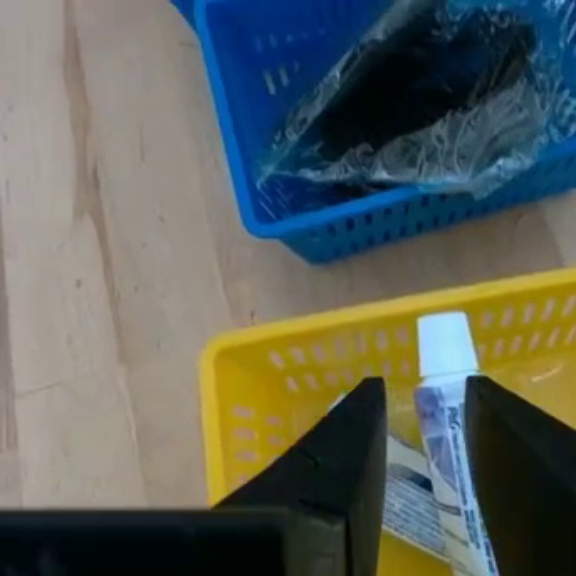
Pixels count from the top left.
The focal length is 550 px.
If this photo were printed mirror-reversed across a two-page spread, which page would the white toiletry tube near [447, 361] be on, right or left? Left
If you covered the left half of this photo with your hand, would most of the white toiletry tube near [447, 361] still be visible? Yes
